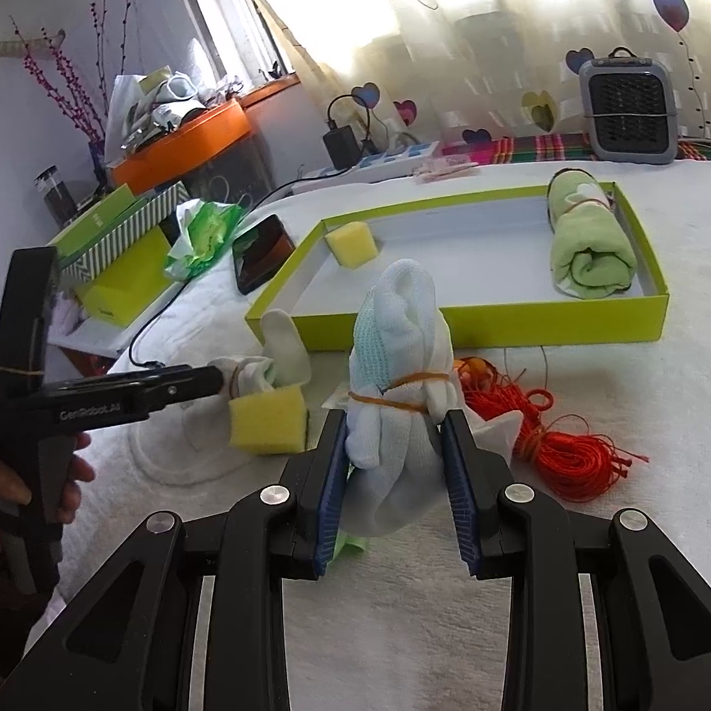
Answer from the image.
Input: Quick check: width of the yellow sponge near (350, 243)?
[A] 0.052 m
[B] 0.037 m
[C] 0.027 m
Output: [B]
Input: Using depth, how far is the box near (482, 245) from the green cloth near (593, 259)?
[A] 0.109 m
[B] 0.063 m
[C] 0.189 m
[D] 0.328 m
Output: [A]
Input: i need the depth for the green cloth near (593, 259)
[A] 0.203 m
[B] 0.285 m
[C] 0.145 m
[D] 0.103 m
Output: [A]
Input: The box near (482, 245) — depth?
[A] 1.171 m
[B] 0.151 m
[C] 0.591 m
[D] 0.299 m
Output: [D]
